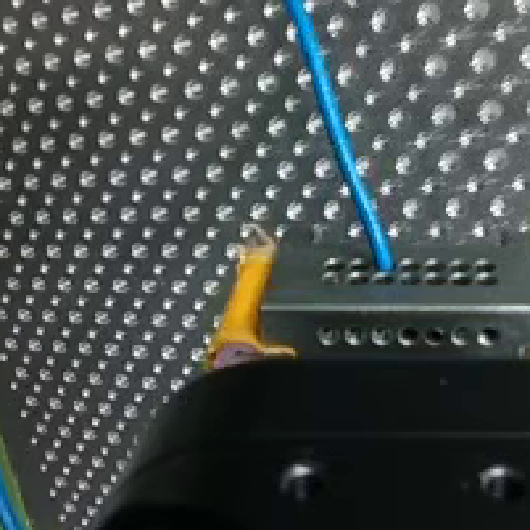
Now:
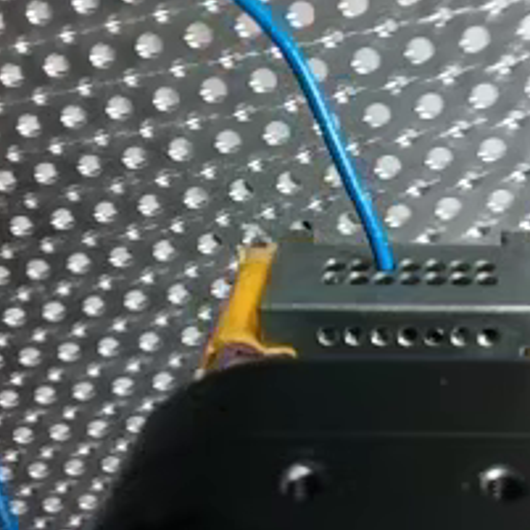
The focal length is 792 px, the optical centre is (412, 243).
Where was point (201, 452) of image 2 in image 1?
on the gripper
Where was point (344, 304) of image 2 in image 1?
moved
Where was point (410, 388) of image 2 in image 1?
on the gripper
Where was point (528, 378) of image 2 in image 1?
on the gripper
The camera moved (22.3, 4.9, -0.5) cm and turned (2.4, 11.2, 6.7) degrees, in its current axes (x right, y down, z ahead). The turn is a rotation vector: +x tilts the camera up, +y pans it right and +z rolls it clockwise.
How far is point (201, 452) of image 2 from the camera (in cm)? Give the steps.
Same point in image 1: it moves with the camera, so can't triangulate
Depth by eye ≈ 7.6 cm
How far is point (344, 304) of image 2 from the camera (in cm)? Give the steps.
Same point in image 1: it moved, so can't triangulate
Depth by eye ≈ 11.1 cm
